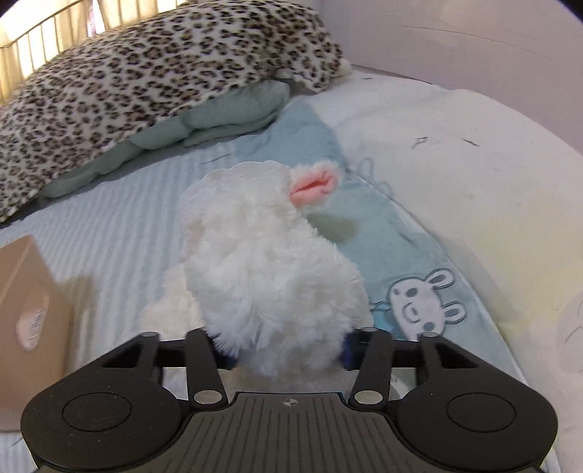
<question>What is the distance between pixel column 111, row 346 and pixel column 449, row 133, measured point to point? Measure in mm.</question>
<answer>Estimated: 495 millimetres.</answer>
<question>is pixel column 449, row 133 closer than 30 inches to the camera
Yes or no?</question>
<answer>Yes</answer>
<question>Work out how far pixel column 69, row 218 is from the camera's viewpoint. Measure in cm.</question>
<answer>Approximately 41.2 centimetres.</answer>
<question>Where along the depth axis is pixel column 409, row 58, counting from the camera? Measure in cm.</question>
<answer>57.2 centimetres.</answer>
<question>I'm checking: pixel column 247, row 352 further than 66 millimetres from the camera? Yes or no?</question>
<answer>Yes</answer>
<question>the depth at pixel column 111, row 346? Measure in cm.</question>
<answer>Its depth is about 21.5 centimetres.</answer>
